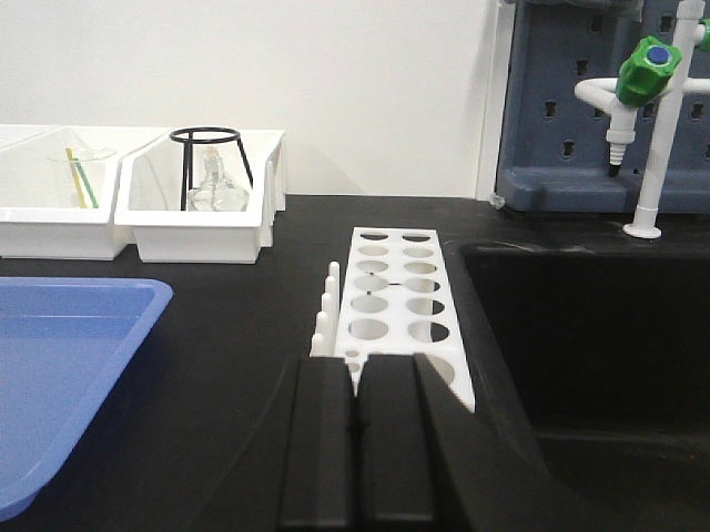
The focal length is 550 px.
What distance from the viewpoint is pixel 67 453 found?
1.008 feet

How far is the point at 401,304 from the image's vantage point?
0.339m

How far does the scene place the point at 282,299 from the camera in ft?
1.790

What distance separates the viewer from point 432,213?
0.791 meters

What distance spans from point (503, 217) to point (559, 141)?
14.6 cm

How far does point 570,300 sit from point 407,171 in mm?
312

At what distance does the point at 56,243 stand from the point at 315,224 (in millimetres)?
308

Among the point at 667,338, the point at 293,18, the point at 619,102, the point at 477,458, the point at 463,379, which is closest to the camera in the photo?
the point at 477,458

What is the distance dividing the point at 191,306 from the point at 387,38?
1.576 ft

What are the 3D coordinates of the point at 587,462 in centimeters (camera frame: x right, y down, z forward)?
(30.3, 27.7, 71.8)

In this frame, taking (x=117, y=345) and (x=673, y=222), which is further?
(x=673, y=222)

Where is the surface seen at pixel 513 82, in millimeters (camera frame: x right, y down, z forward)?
(225, -235, 776)

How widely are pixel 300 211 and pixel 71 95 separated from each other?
1.256ft

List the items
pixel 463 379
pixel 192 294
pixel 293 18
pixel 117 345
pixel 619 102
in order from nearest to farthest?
pixel 463 379
pixel 117 345
pixel 619 102
pixel 192 294
pixel 293 18

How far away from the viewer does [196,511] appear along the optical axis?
31.2 centimetres

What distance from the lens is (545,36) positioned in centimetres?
74.7

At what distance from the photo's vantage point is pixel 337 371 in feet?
0.350

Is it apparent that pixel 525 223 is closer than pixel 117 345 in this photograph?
No

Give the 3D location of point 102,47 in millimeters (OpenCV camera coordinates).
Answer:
(-359, -291, 794)

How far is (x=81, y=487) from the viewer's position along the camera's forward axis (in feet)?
1.079

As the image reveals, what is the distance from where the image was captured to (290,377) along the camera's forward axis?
105mm

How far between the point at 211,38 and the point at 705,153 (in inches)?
28.82

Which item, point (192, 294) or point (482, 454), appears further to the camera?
point (192, 294)
